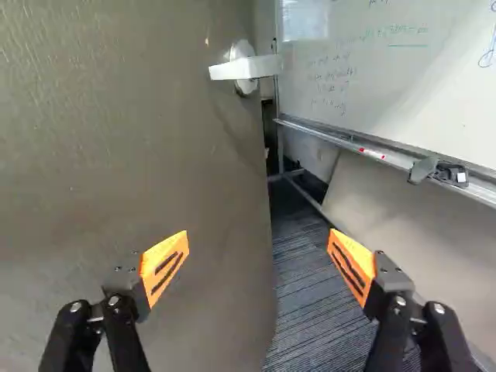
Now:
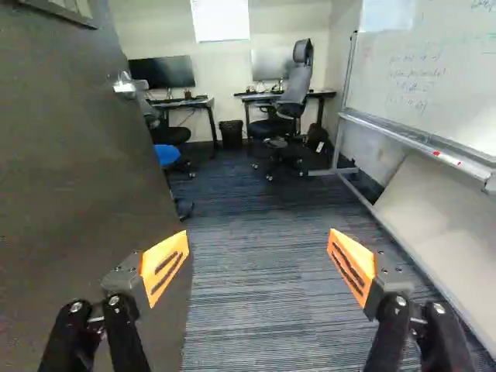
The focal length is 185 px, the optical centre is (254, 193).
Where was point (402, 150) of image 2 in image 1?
[335, 150]
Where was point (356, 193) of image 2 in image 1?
[305, 194]
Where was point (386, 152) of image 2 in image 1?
[323, 152]
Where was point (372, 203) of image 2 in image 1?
[320, 202]
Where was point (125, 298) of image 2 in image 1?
on the gripper
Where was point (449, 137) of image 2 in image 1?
[369, 132]
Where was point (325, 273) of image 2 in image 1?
[285, 289]
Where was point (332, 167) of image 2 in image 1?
[280, 171]
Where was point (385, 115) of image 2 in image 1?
[314, 118]
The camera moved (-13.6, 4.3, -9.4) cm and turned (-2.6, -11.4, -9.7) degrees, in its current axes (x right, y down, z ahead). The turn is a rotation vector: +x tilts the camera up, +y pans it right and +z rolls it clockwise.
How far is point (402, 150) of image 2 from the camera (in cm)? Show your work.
In image 1: (335, 150)
Lens distortion: small
Without the rotation = (335, 150) rotated by (2.6, 11.4, 9.7) degrees = (393, 155)
Parallax in x = 393 - 402 = -9 px, too small to triangulate
Estimated depth ≈ 136.6 cm
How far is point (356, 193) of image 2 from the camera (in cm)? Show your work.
In image 1: (305, 194)
Lens distortion: small
Without the rotation = (305, 194) rotated by (2.6, 11.4, 9.7) degrees = (347, 198)
Parallax in x = 347 - 356 = -9 px, too small to triangulate
Estimated depth ≈ 155.5 cm
